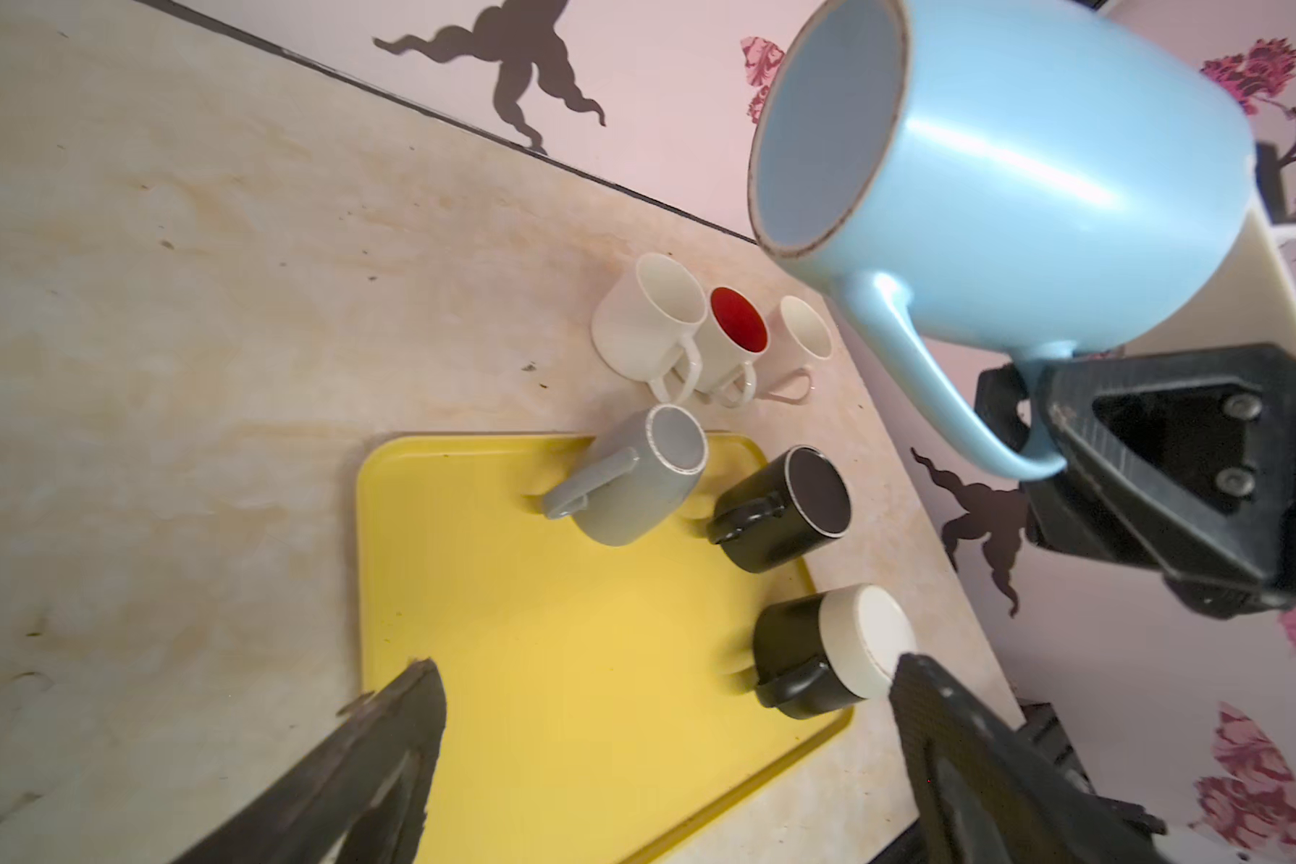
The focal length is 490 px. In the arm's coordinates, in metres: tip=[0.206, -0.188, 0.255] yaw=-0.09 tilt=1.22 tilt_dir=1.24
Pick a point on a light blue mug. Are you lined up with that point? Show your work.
Light blue mug: pixel (1000, 185)
Going straight down, the gripper lands at: (419, 780)
Error right in the image ≈ 0.032 m
Error up in the image ≈ 0.080 m
Image right, in the arm's axes = (cos(yaw), sin(yaw)) = (cos(-0.09), sin(-0.09)) = (0.996, -0.090)
Image up, in the arm's axes = (-sin(yaw), cos(yaw)) = (0.090, 0.996)
Move = error right · image right + error up · image up = 0.032 · (0.996, -0.090) + 0.080 · (0.090, 0.996) = (0.039, 0.077) m
Goal = tip + move = (0.206, -0.188) + (0.039, 0.077) = (0.245, -0.111) m
Length of the move = √(0.039² + 0.077²) = 0.086 m
Lined up (within 0.02 m)? 0.086 ≥ 0.02, so no
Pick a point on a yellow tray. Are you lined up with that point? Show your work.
Yellow tray: pixel (609, 737)
Going straight down, the gripper lands at: (419, 780)
Error right in the image ≈ 0.110 m
Error up in the image ≈ 0.024 m
Image right, in the arm's axes = (cos(yaw), sin(yaw)) = (cos(-0.09), sin(-0.09)) = (0.996, -0.090)
Image up, in the arm's axes = (-sin(yaw), cos(yaw)) = (0.090, 0.996)
Move = error right · image right + error up · image up = 0.110 · (0.996, -0.090) + 0.024 · (0.090, 0.996) = (0.112, 0.014) m
Goal = tip + move = (0.206, -0.188) + (0.112, 0.014) = (0.318, -0.174) m
Length of the move = √(0.112² + 0.014²) = 0.113 m
Lined up (within 0.02 m)? 0.113 ≥ 0.02, so no
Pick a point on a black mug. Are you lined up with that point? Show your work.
Black mug: pixel (787, 511)
Going straight down, the gripper lands at: (419, 780)
Error right in the image ≈ 0.214 m
Error up in the image ≈ 0.168 m
Image right, in the arm's axes = (cos(yaw), sin(yaw)) = (cos(-0.09), sin(-0.09)) = (0.996, -0.090)
Image up, in the arm's axes = (-sin(yaw), cos(yaw)) = (0.090, 0.996)
Move = error right · image right + error up · image up = 0.214 · (0.996, -0.090) + 0.168 · (0.090, 0.996) = (0.228, 0.148) m
Goal = tip + move = (0.206, -0.188) + (0.228, 0.148) = (0.434, -0.040) m
Length of the move = √(0.228² + 0.148²) = 0.272 m
Lined up (within 0.02 m)? 0.272 ≥ 0.02, so no
